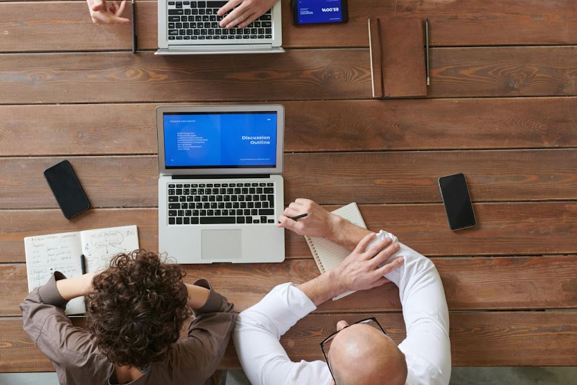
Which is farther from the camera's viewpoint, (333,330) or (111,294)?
(333,330)

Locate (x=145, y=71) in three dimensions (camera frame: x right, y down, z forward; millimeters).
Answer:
(-434, -366, 1819)

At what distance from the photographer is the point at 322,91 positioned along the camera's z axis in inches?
73.5

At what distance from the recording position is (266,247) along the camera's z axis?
1.83 metres

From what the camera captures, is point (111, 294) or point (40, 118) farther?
point (40, 118)

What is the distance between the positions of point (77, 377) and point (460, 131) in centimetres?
129

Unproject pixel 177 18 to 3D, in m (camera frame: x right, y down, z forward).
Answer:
(-0.33, -0.52, 1.79)

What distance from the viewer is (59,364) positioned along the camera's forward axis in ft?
5.26

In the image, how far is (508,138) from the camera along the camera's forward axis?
191 centimetres

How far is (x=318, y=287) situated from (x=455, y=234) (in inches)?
17.4

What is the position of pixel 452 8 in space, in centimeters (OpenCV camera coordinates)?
(50, -57, 190)

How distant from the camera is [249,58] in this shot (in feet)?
6.08

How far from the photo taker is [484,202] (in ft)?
6.25

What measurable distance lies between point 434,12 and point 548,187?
0.63 meters

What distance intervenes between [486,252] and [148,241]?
1004 millimetres

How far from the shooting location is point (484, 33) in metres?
1.91

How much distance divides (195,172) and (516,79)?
1014 millimetres

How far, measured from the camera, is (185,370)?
5.32 feet

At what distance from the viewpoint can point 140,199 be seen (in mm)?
1814

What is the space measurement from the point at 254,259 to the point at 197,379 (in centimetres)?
37
